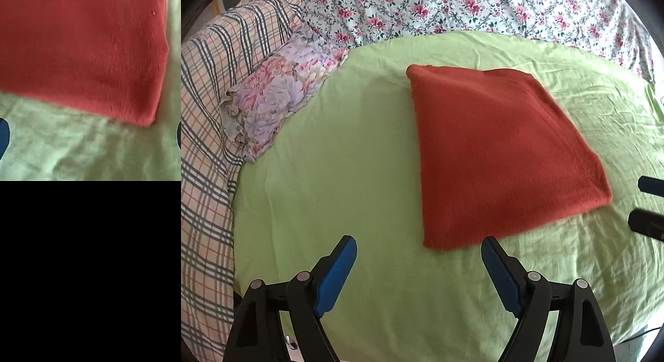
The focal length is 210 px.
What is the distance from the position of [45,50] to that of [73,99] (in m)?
0.06

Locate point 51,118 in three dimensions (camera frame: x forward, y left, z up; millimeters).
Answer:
(216, 39, -29)

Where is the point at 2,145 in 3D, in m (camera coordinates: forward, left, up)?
(0.103, 0.046, -0.030)

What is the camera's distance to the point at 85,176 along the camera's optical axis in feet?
0.60

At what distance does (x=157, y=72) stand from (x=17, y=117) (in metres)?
0.15

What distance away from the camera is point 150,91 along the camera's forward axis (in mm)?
169

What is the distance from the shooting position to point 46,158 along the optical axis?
19.9 cm

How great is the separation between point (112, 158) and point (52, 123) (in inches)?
2.76

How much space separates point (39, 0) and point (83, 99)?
0.437ft

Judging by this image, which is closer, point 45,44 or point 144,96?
point 144,96

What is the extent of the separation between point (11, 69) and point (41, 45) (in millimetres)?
43

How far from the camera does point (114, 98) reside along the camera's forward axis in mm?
180

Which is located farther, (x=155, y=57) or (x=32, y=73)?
(x=32, y=73)

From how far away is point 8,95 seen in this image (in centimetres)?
23.9

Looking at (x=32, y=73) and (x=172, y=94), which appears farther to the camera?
(x=32, y=73)

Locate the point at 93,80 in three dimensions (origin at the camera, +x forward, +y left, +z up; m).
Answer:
(0.191, -0.003, 0.009)

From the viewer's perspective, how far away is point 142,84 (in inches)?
6.86

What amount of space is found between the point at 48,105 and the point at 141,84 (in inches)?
3.96

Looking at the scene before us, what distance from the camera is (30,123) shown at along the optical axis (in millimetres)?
218

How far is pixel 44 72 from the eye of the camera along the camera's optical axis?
0.21 meters

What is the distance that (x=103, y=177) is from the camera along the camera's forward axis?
176 millimetres
